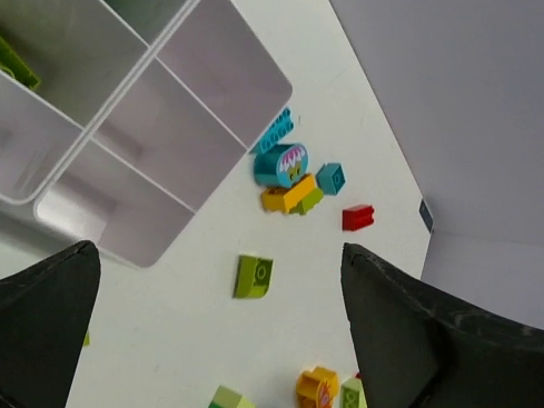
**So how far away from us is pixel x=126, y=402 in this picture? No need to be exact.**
about 14 in

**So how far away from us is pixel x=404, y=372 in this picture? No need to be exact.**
about 4 in

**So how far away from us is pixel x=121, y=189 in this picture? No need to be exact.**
about 11 in

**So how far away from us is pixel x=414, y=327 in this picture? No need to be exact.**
about 4 in

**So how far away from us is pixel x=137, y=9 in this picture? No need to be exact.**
about 10 in

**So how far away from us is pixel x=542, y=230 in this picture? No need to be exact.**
about 36 in

